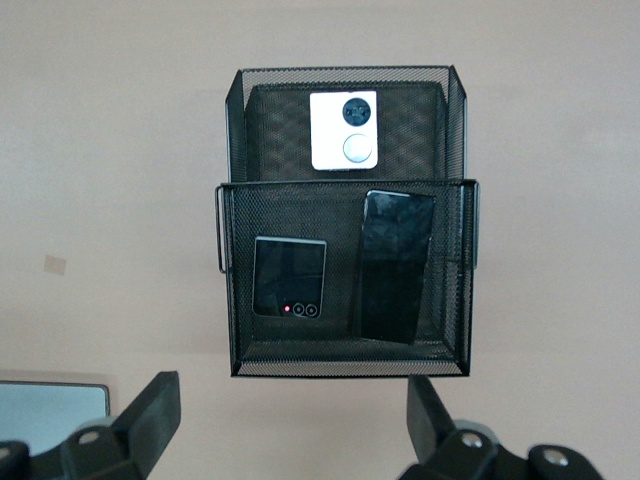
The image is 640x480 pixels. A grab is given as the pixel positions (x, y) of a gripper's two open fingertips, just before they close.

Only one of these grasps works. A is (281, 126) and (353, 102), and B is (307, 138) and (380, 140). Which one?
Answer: B

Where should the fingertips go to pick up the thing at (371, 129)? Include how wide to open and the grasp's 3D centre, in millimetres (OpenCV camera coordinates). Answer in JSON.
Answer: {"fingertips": [[306, 136], [381, 135]], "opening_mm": 90, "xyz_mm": [25, -127, 464]}

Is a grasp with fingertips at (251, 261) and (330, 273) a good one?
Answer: Yes

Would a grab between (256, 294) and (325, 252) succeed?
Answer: No

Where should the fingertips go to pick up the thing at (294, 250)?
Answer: [[250, 270], [331, 276]]

